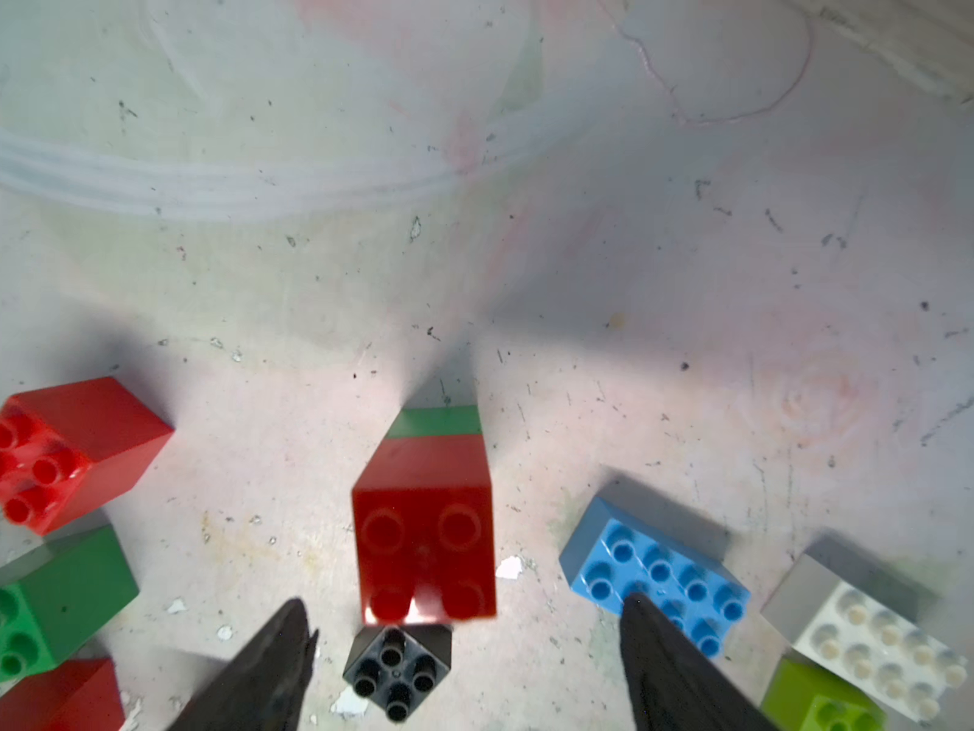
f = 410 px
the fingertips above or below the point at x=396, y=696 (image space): Above
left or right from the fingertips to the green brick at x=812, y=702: Right
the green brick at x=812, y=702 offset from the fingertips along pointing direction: 3.4 cm
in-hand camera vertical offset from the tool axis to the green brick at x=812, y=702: 9.8 cm down
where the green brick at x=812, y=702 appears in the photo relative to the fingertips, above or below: Below
